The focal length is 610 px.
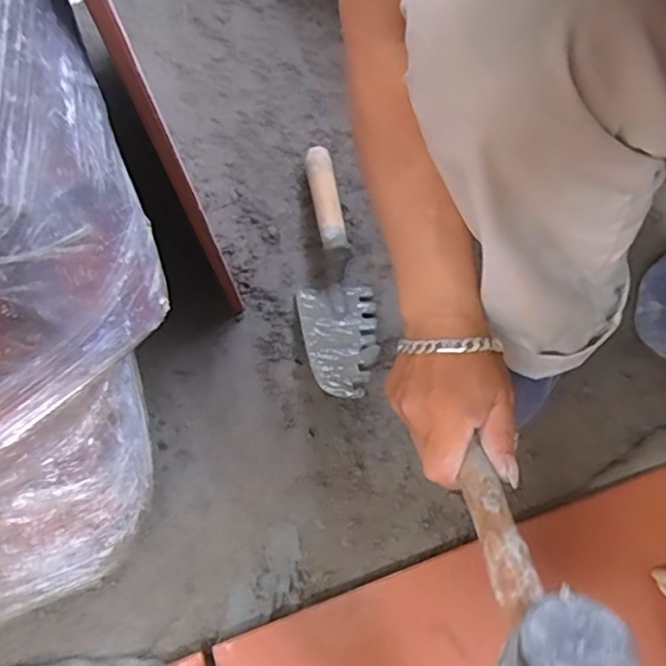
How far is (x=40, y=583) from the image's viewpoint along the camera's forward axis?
439mm

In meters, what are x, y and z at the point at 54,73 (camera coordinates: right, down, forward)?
(-0.141, -0.132, 0.309)

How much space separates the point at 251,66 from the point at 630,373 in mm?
640

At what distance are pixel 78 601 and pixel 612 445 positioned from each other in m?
0.473

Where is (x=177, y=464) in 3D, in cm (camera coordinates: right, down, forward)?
(-13.7, 11.6, 54.1)

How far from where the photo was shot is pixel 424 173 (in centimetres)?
40.3

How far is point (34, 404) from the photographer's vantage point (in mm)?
287

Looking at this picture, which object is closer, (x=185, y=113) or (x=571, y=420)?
(x=571, y=420)

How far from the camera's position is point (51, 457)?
0.373 m

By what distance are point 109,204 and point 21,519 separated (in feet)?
0.707

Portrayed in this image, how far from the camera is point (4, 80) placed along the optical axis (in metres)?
0.251

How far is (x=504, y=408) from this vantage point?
408mm

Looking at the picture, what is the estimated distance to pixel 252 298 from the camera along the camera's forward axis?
639 mm

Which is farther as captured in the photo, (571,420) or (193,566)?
(571,420)

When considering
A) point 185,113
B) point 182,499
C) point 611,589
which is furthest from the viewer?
point 185,113

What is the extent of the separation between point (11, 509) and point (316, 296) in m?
0.343

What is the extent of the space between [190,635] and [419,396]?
257 mm

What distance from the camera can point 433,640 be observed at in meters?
0.451

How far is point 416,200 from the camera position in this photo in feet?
1.343

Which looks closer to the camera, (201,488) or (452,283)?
(452,283)

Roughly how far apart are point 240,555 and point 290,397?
5.83 inches

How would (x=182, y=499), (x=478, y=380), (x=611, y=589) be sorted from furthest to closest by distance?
(x=182, y=499), (x=611, y=589), (x=478, y=380)

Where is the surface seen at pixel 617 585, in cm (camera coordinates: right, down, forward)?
(22.0, 19.4, 47.1)
